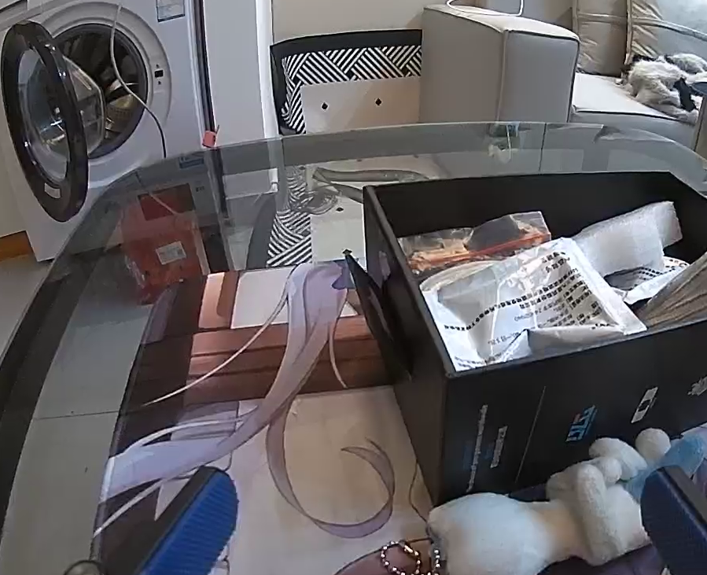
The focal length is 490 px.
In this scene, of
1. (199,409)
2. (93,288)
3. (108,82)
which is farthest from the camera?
(108,82)

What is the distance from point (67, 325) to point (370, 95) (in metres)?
1.550

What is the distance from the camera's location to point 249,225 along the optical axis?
359 mm

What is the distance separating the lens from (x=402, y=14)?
1.478 m

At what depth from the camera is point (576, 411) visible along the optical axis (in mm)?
136

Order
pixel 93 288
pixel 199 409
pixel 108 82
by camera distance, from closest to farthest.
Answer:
pixel 199 409
pixel 93 288
pixel 108 82

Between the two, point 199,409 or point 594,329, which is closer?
point 594,329

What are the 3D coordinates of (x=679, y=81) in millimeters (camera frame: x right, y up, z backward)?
(819, 573, -974)

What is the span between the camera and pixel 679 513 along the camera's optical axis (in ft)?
0.242

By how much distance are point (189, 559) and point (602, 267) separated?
8.08 inches

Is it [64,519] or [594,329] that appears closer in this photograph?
[594,329]

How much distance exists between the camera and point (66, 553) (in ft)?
0.490

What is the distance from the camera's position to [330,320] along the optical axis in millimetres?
252

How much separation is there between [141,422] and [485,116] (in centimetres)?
104.4

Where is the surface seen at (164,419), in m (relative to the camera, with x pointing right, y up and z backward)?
(-0.089, -0.058, -0.205)

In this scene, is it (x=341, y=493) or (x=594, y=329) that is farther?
(x=341, y=493)

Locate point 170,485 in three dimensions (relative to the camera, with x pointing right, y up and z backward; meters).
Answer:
(-0.078, -0.078, -0.176)

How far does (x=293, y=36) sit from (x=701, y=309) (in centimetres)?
165.2

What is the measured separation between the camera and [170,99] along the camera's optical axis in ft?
3.442

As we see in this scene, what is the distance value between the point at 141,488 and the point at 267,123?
1190 mm

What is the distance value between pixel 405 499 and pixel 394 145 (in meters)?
0.413

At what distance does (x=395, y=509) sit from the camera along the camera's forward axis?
0.533 feet

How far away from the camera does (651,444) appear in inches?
5.52
